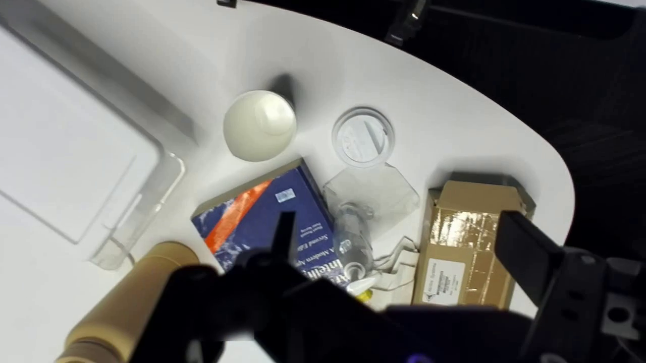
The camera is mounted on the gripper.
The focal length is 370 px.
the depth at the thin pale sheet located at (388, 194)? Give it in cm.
Close to 55.9 centimetres.
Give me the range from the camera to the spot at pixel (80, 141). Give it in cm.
42.7 centimetres, roughly.
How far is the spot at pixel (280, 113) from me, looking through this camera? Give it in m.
0.497 metres, roughly.
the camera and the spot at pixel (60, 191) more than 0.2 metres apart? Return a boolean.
True
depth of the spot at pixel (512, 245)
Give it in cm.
It's roughly 14.8 centimetres from the lens.
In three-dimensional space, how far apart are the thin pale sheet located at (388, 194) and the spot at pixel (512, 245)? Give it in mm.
About 412 millimetres.
